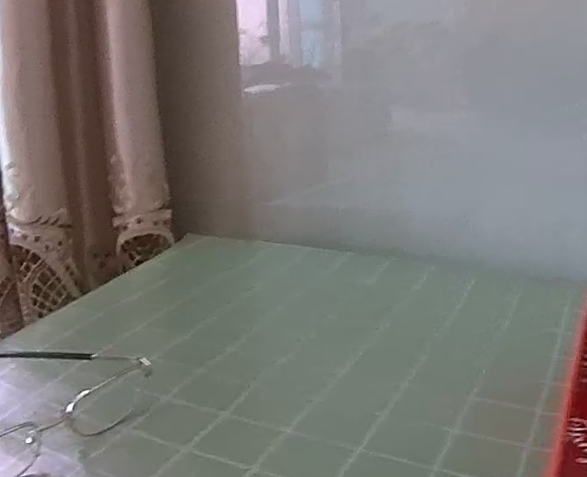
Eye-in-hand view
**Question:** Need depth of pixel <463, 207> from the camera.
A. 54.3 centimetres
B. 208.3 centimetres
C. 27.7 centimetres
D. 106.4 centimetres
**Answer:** A

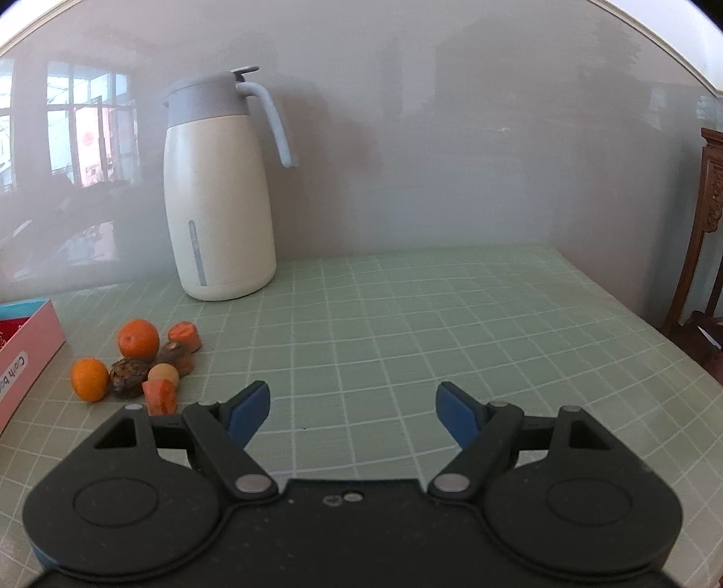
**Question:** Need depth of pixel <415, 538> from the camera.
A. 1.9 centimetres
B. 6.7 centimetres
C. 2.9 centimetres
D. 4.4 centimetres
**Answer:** D

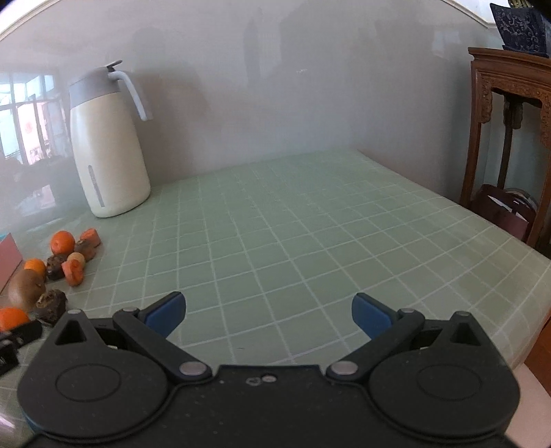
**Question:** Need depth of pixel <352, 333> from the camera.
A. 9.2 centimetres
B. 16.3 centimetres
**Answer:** B

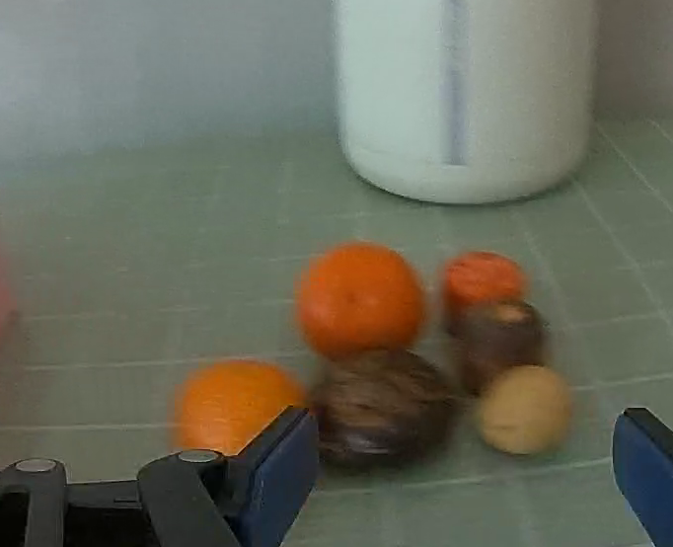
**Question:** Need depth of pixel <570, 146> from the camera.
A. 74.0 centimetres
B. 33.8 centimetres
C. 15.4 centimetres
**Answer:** B

